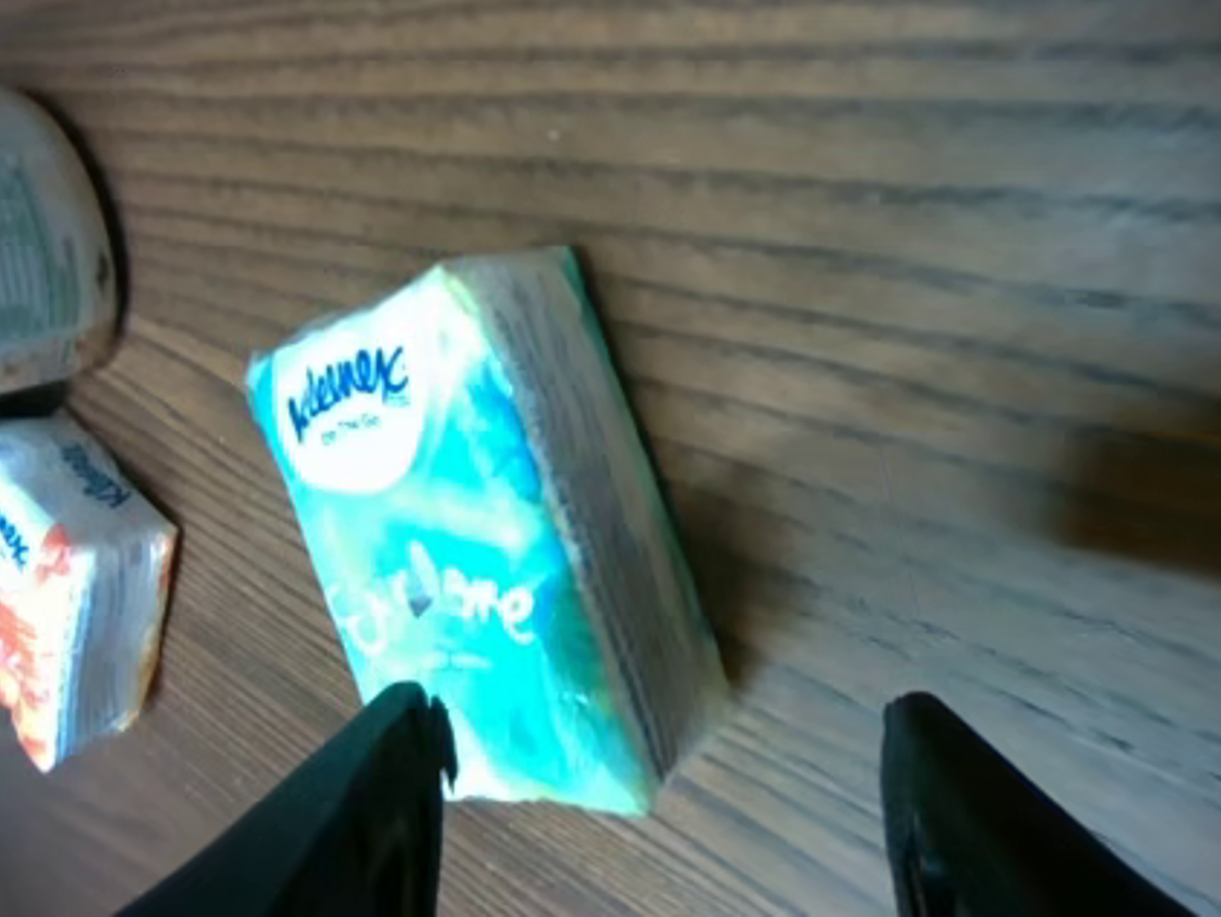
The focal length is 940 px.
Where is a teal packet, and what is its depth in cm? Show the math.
Location: (441, 409)
Endpoints: (398, 293), (588, 805)
Size in the image = √((588 − 398)² + (805 − 293)²) = 546 px
Real size ≈ 7.0 cm
Distance = focal length × real size / size in the image = 940 × 7.0 / 546 = 12.1 cm
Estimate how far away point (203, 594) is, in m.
0.22
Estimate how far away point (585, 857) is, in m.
0.17
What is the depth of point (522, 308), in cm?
12.1
